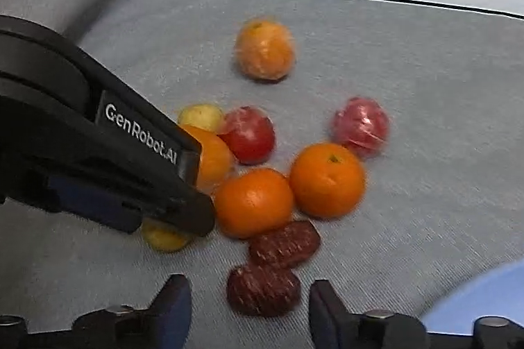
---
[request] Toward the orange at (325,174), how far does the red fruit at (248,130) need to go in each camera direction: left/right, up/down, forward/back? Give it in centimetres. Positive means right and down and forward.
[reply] (+3.6, +2.3, -3.6)
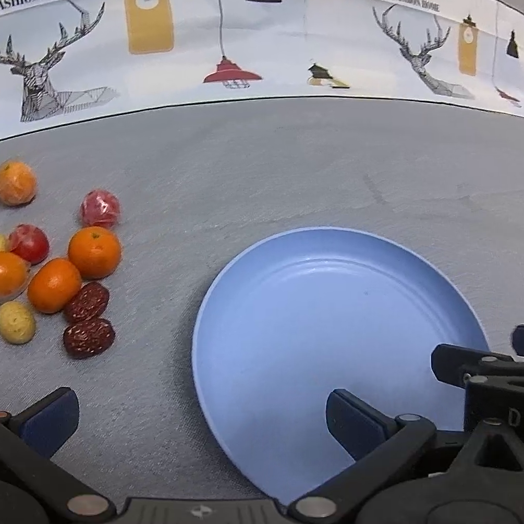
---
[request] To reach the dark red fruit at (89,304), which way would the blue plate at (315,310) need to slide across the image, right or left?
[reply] left
